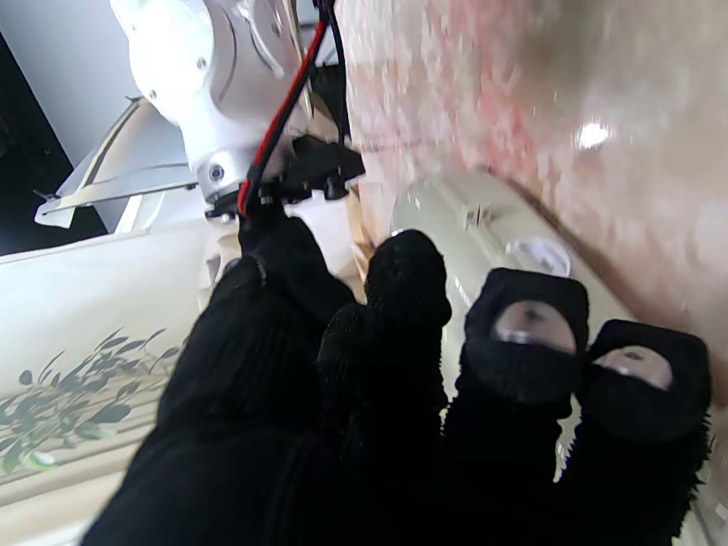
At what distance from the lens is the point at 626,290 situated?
0.233 m

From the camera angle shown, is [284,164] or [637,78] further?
[284,164]

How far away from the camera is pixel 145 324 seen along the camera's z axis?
2.950ft

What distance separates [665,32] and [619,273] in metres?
0.120

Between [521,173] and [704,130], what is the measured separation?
134 millimetres

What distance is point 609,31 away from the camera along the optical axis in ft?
0.678

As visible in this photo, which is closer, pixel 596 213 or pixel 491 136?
pixel 596 213

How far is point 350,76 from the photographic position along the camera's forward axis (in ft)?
2.310

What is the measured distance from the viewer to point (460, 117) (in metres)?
0.373

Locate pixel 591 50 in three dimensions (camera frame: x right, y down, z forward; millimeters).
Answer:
(121, -118, 220)

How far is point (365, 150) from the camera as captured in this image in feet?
2.331

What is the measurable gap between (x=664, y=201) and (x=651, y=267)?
0.116 ft

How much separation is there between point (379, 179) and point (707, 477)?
1.907 feet

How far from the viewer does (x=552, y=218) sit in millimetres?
282

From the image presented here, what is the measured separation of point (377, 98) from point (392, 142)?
76 mm

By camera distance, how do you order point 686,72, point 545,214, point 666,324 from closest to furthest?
point 686,72 → point 666,324 → point 545,214

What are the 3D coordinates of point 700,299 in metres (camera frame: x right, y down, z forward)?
(0.157, 0.012, 0.191)

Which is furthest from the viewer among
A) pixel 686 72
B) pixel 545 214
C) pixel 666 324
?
pixel 545 214

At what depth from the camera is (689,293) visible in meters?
0.196

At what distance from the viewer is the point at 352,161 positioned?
0.840 feet

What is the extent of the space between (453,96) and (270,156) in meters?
0.213

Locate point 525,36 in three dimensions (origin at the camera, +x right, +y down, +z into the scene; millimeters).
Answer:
(104, -151, 266)
